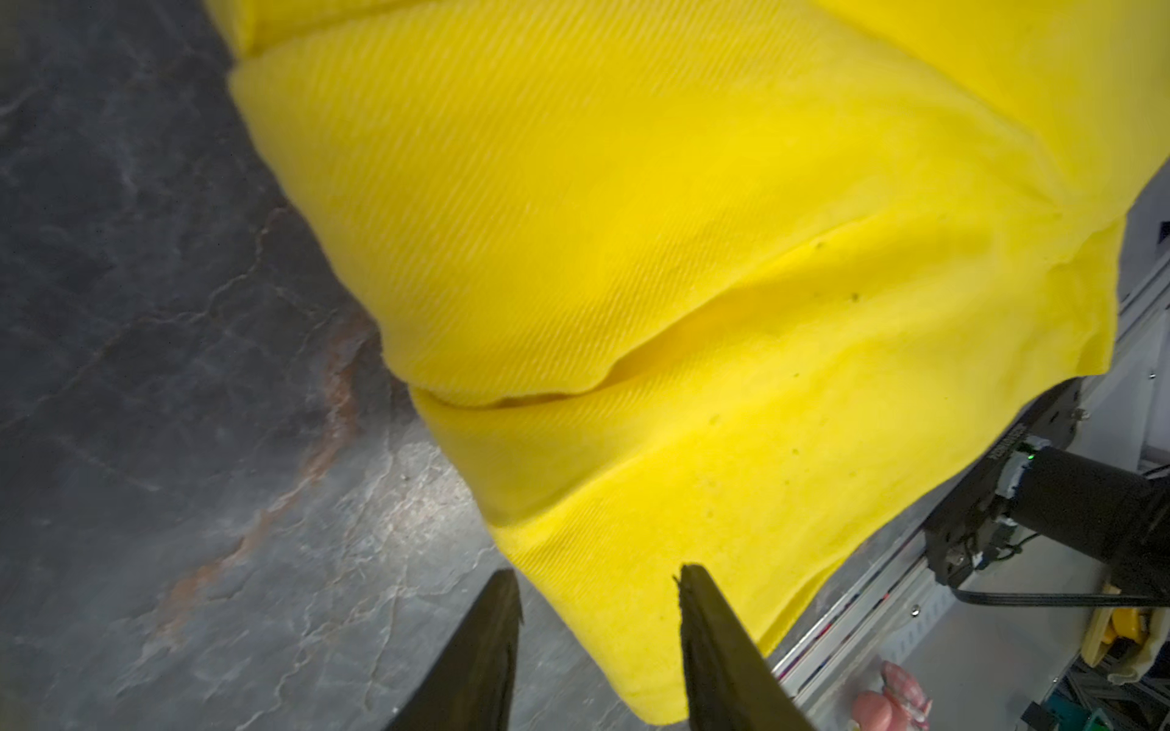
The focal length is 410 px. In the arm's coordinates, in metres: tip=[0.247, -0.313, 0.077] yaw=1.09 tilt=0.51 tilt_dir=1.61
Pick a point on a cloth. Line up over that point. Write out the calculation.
Cloth: at (721, 250)
Where the gripper would land: (516, 472)
Error right in the picture ≈ 0.038 m
Error up in the picture ≈ 0.072 m
Picture right, in the arm's axes = (cos(yaw), sin(yaw)) = (cos(1.09), sin(1.09)) = (0.462, 0.887)
Picture up, in the arm's axes = (-sin(yaw), cos(yaw)) = (-0.887, 0.462)
Move = error right × picture right + error up × picture up = 0.038 × (0.462, 0.887) + 0.072 × (-0.887, 0.462) = (-0.046, 0.067) m
Goal = tip + move = (0.247, -0.313) + (-0.046, 0.067) = (0.201, -0.246) m
Length of the move = √((-0.046)² + 0.067²) = 0.081 m
Already lined up (within 0.02 m)? 0.081 ≥ 0.02, so no
